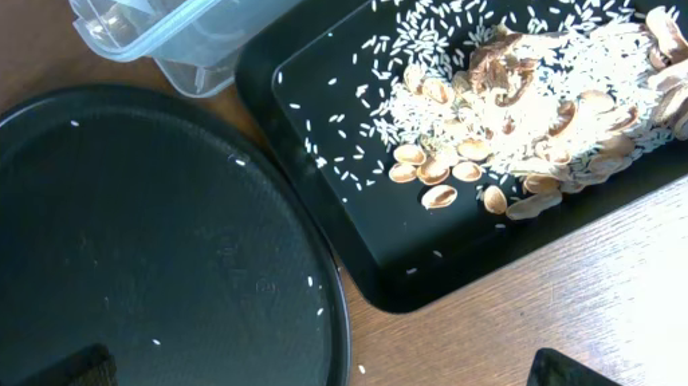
Operator: Camera distance of the black rectangular tray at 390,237? I need it in millimeters.
Robot: 294 mm.
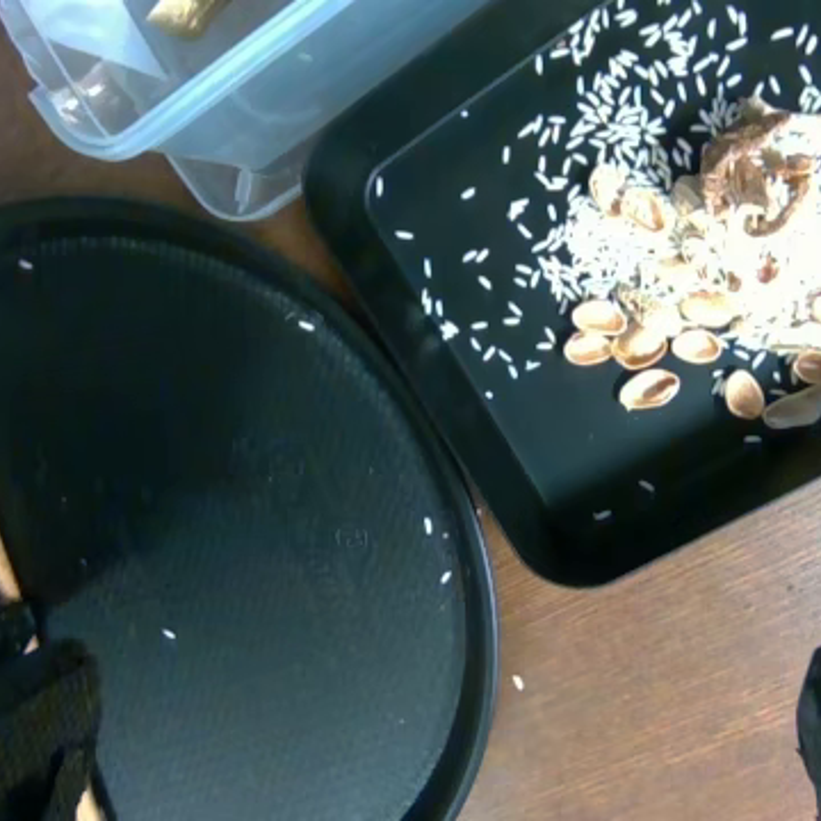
Operator: Camera distance of the black rectangular tray at 566,457? I need it in millimeters.
Robot: 294 mm.
